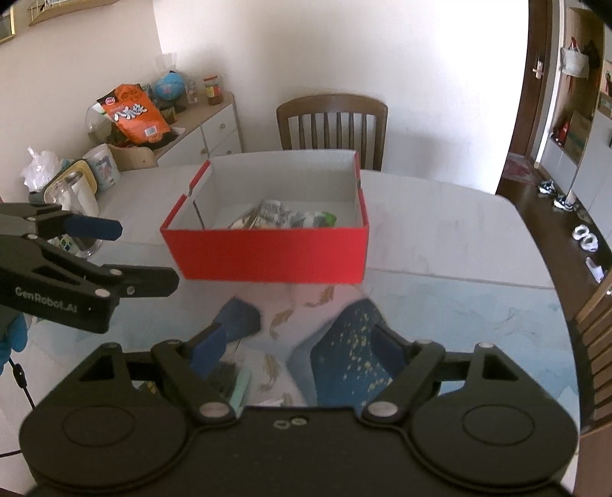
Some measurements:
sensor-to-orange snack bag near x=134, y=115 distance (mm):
595
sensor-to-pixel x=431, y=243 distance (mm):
424
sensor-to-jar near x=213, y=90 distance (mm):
940
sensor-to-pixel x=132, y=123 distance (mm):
621
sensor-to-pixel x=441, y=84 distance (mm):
791
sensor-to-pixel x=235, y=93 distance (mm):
1001
